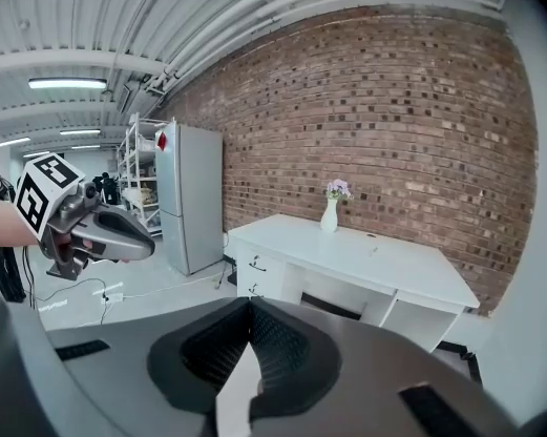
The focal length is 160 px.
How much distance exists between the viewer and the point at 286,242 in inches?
34.83

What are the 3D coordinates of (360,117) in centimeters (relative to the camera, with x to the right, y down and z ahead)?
(60.9, -68.0, 93.8)

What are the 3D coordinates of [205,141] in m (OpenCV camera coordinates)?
(-0.679, -0.794, 1.447)

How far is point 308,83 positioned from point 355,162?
0.733 m

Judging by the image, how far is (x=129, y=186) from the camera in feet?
7.730

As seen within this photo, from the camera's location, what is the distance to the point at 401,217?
3.064 feet

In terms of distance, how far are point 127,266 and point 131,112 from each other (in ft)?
12.074

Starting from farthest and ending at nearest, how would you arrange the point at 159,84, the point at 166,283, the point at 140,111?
1. the point at 140,111
2. the point at 159,84
3. the point at 166,283

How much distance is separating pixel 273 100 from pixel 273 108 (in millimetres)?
81

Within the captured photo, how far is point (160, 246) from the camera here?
2.160 metres

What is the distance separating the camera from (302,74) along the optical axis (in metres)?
1.053

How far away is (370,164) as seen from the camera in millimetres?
984

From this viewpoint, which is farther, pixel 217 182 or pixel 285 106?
pixel 217 182

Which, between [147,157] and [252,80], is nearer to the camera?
[252,80]

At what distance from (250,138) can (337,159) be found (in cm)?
86.5

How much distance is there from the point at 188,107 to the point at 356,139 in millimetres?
2423

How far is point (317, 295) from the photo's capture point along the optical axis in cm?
133.8

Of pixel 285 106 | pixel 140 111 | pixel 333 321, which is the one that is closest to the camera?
pixel 333 321

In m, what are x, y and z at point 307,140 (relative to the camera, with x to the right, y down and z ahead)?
(0.272, -0.607, 1.185)

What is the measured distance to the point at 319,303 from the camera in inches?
52.65

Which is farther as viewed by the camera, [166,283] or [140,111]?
[140,111]

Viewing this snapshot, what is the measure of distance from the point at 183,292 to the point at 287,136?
1.741 metres

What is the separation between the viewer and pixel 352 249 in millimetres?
835
